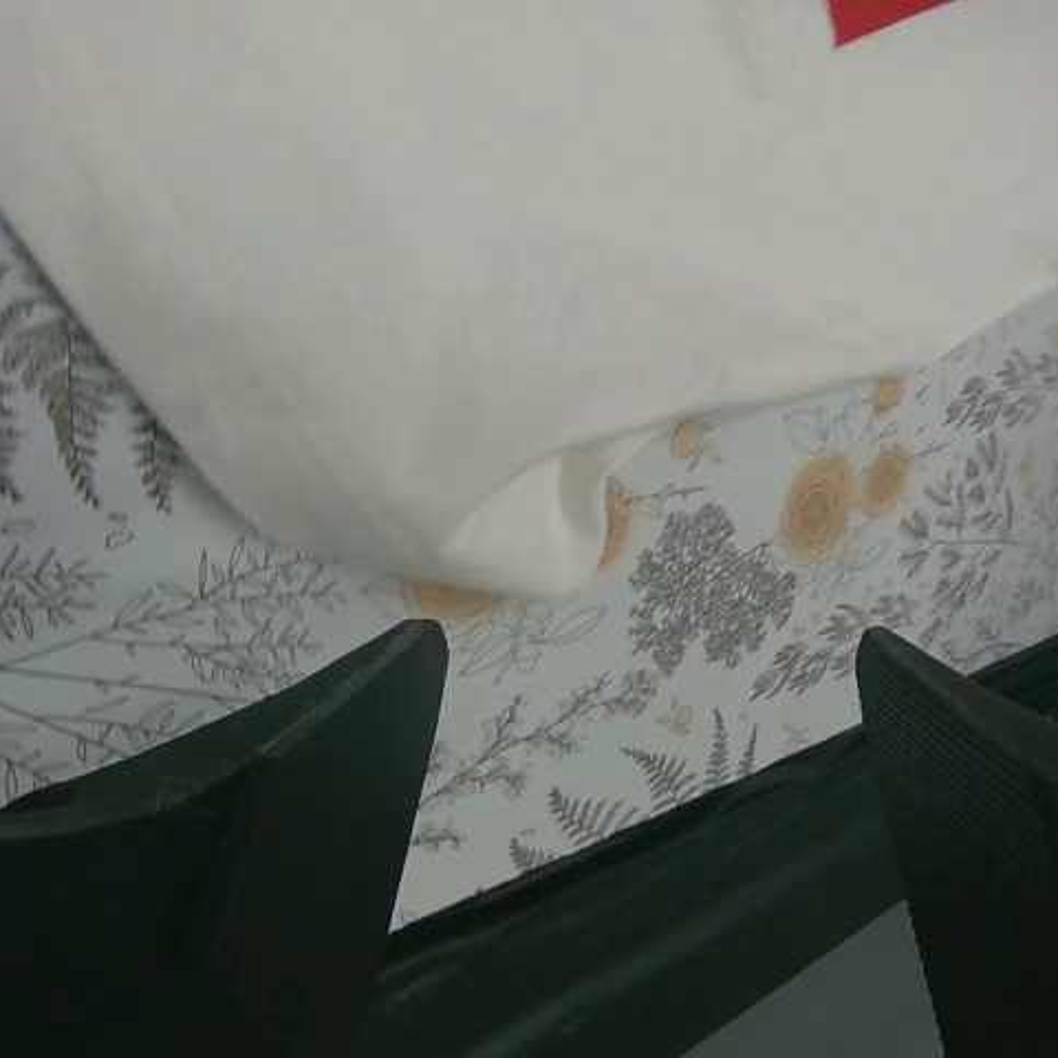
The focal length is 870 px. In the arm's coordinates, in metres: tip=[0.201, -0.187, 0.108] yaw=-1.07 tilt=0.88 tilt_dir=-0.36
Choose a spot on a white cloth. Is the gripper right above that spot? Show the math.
White cloth: pixel (411, 254)
Spot straight below the gripper: (406, 521)
Error right in the picture ≈ 0.009 m
Error up in the picture ≈ 0.061 m
Picture right, in the arm's axes = (cos(yaw), sin(yaw)) = (cos(-1.07), sin(-1.07)) = (0.480, -0.877)
Picture up, in the arm's axes = (-sin(yaw), cos(yaw)) = (0.877, 0.480)
Move = error right × picture right + error up × picture up = 0.009 × (0.480, -0.877) + 0.061 × (0.877, 0.480) = (0.058, 0.021) m
Target = tip + move = (0.201, -0.187) + (0.058, 0.021) = (0.259, -0.166) m
Distance to move = √(0.058² + 0.021²) = 0.062 m
Lined up (within 0.02 m)? 0.062 ≥ 0.02, so no
